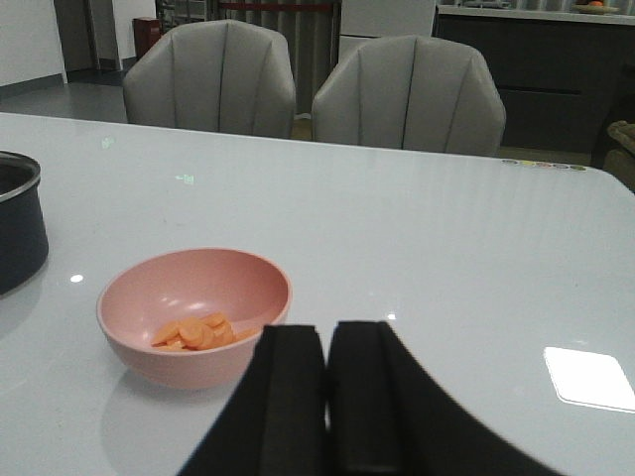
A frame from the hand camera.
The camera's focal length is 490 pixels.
Prompt: What is the remaining forward travel for the fingers to reach the pink bowl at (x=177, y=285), in mm? Just the number.
Response: 267

Prompt: To get my fingers lined up with the pink bowl, which way and how far do I move sideways, in mm?
Response: left: 120

